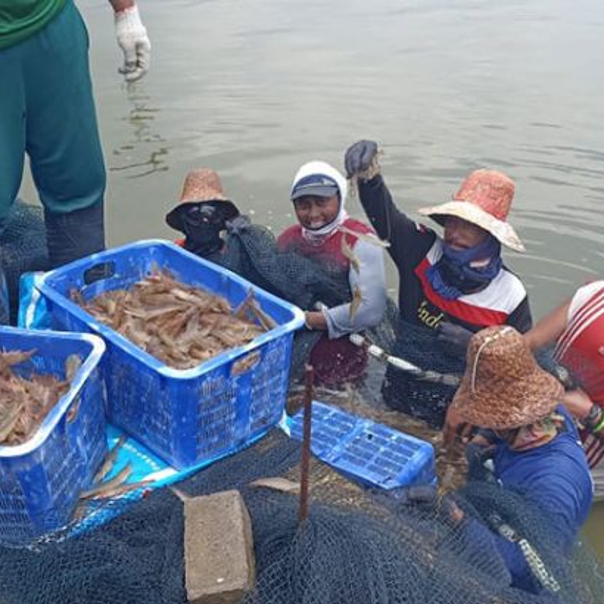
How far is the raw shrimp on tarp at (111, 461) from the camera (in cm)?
364.3
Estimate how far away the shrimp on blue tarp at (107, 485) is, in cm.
347.7
